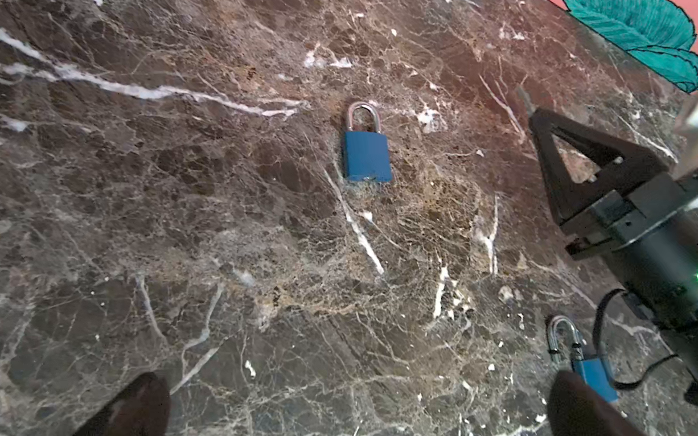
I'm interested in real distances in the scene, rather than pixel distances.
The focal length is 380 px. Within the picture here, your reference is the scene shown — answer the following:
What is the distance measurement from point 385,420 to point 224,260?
5.79 inches

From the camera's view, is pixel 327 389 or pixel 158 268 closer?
pixel 158 268

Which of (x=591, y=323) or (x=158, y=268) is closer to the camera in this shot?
(x=158, y=268)

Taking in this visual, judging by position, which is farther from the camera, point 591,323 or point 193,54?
point 591,323

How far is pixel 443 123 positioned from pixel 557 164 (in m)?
0.113

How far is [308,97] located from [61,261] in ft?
0.607

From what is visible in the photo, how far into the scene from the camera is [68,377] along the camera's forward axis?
0.675ft

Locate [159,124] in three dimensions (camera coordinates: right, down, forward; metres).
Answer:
(-0.122, -0.057, 0.246)

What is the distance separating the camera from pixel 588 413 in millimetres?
85

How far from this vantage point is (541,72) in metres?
0.436

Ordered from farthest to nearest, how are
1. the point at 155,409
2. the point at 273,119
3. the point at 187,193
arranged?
the point at 273,119 > the point at 187,193 > the point at 155,409

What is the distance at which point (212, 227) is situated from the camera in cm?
24.8

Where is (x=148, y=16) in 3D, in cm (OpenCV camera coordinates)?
(-13.9, -13.0, 25.5)

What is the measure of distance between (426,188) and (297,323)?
14.9 cm

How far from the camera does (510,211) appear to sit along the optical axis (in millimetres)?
366

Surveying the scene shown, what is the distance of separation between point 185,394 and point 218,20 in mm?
235

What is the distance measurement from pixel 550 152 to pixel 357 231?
152 mm

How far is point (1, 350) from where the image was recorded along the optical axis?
19.7cm

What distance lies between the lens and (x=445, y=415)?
293 mm

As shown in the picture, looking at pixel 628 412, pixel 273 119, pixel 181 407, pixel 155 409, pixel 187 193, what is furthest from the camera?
pixel 628 412

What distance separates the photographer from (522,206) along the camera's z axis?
37.3 cm

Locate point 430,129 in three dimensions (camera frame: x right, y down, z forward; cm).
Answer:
(7.5, -7.7, 34.4)

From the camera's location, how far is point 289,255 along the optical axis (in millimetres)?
266
